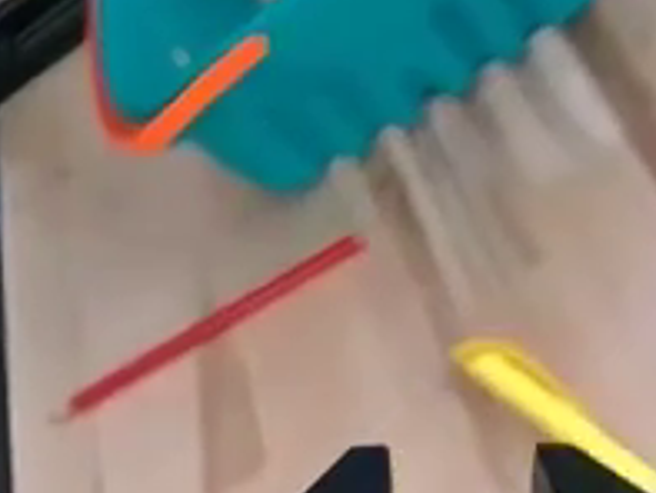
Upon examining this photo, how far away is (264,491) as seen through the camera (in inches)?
16.41

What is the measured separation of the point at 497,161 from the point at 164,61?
0.174 metres

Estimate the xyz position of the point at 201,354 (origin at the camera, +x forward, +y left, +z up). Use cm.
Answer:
(47.6, 5.5, -4.8)

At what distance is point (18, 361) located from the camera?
0.545m

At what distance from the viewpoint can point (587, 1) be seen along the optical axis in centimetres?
46.1

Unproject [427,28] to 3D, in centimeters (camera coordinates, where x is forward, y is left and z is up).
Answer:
(42.6, -4.0, 8.5)

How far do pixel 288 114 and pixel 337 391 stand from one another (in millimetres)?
114

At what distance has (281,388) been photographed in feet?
1.446

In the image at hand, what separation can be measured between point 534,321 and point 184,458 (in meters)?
0.159

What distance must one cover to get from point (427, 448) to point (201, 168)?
217 millimetres

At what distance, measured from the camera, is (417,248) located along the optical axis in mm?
440

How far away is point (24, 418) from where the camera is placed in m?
0.518

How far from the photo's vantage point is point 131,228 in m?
0.553

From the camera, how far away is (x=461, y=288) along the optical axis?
1.370 feet

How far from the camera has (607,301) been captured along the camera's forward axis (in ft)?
1.242

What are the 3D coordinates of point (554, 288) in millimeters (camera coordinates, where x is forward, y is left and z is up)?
(394, -84, -16)
